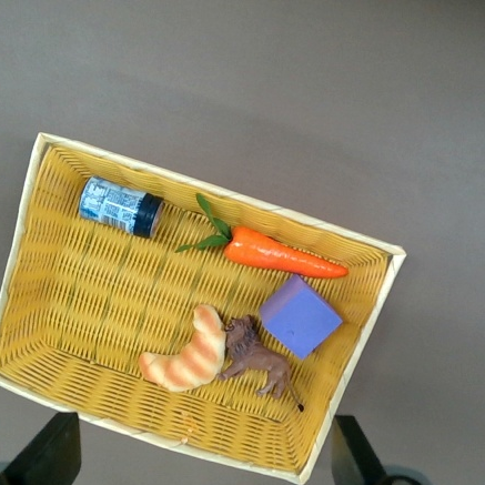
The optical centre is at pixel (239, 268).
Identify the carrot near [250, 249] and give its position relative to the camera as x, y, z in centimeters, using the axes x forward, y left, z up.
(46.6, -1.2, 2.0)
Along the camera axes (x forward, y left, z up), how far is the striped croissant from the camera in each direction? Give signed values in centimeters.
(49.2, 5.6, -11.6)
